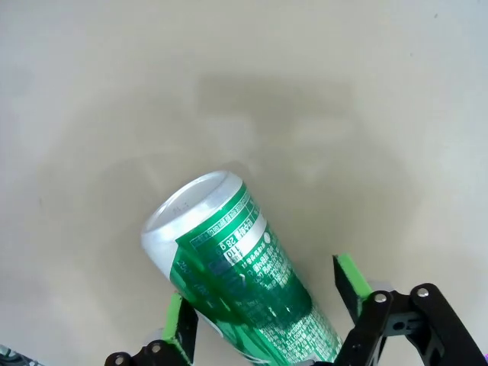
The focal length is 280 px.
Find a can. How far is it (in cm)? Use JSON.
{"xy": [239, 278], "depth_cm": 9.3}
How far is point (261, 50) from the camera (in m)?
0.11
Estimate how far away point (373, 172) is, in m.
0.14
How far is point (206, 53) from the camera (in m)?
0.11
